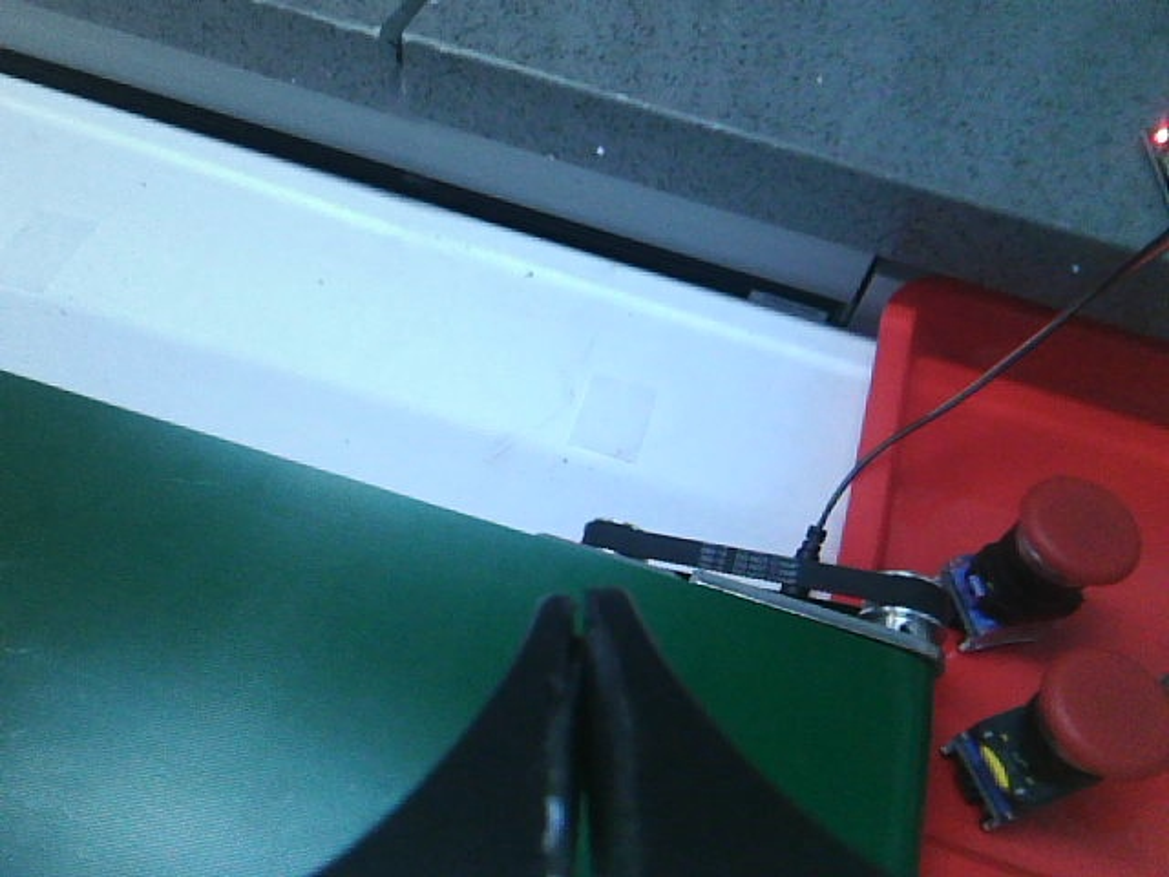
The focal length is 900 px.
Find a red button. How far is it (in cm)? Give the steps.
Location: (1102, 704)
Edge pixels: (1103, 651), (1103, 777)
Span in pixels = 777 - 651 = 126 px
Physical span ≈ 3.5 cm
Distance = focal length × physical span / span in pixels = 900 × 3.5 / 126 = 25.0 cm
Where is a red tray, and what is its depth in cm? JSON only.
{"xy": [1082, 410], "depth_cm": 40.7}
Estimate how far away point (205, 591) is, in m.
0.26
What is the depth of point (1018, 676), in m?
0.33
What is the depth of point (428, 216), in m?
0.45
